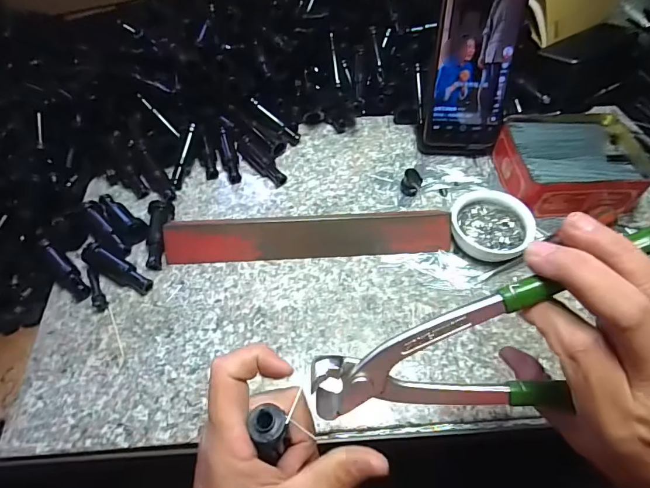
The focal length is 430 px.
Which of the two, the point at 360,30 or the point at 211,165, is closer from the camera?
the point at 211,165

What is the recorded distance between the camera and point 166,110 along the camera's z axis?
45.9cm

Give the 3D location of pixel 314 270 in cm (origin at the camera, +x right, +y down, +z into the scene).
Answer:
(-1.0, 2.4, 38.7)

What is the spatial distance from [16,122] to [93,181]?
0.098 metres

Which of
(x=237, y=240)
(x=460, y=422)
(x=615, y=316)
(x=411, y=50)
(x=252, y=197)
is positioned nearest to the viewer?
(x=615, y=316)

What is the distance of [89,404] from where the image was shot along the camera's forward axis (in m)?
0.317

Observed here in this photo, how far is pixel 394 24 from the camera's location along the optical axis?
49.7 centimetres

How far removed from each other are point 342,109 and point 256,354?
360 mm

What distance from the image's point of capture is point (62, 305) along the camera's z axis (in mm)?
367

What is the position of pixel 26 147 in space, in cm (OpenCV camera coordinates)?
(-30.2, -9.8, 43.1)

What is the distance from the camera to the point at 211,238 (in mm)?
392

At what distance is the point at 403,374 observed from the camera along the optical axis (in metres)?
0.332

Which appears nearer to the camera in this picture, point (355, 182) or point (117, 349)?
point (117, 349)

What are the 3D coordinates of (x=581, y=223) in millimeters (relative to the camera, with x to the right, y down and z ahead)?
(114, -9, 188)

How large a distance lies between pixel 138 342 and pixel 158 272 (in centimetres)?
6.6

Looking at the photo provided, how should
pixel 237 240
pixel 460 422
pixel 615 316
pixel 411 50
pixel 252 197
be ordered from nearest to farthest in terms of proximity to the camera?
pixel 615 316 < pixel 460 422 < pixel 237 240 < pixel 252 197 < pixel 411 50

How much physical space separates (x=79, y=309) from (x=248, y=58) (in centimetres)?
32.4

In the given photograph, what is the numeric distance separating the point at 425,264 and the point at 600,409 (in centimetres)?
21.8

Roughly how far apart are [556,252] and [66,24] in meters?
0.731

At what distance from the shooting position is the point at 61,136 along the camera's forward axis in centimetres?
44.6

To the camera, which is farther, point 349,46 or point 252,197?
point 349,46

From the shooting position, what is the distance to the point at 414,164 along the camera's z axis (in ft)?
1.541

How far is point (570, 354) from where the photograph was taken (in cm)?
18.2
